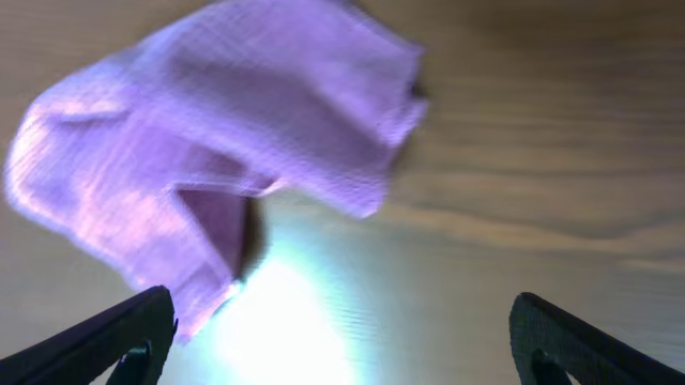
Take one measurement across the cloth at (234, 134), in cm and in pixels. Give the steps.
True size ≈ 26.2 cm
Opposite edges: (76, 242), (387, 31)
Apparent size = √((387 - 76)² + (242 - 31)²) = 376 px
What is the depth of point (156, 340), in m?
0.088
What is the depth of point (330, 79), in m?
0.215
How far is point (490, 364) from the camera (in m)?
0.224
